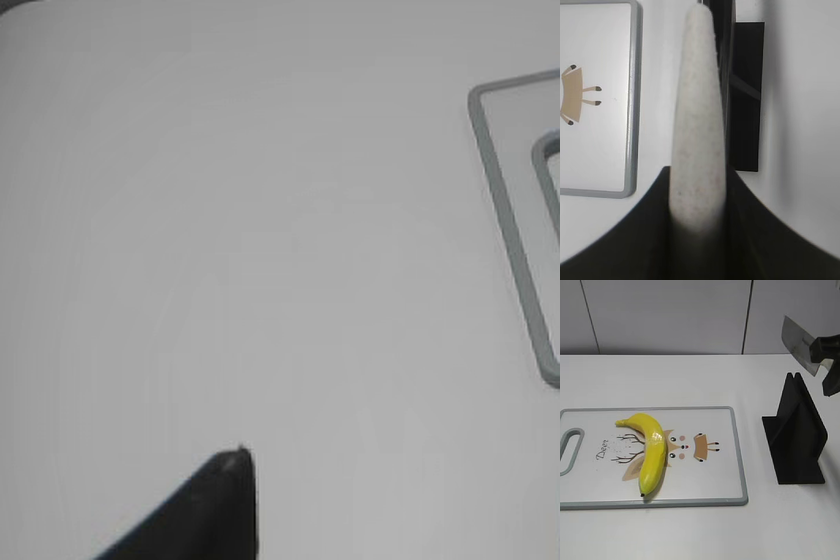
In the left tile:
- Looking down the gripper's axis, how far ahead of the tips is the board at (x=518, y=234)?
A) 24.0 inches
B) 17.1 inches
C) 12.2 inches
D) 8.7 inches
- C)
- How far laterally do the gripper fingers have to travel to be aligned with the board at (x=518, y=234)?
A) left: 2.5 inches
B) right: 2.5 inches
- B)
